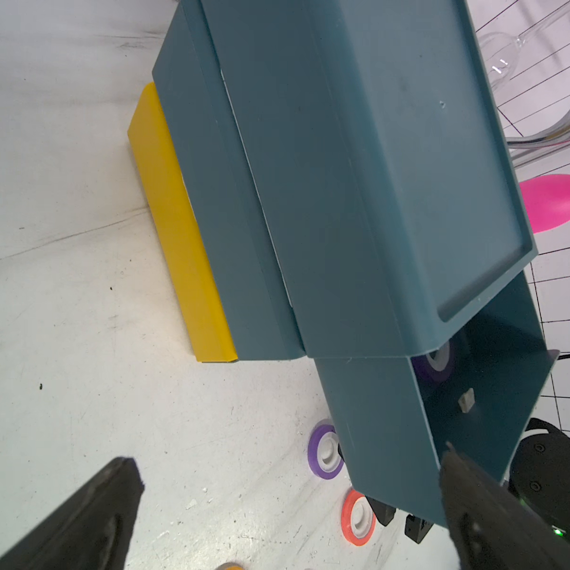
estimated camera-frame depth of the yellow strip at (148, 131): 9.5 inches
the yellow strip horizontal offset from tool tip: 3.8 inches left
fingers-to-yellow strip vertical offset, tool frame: 3.0 inches up
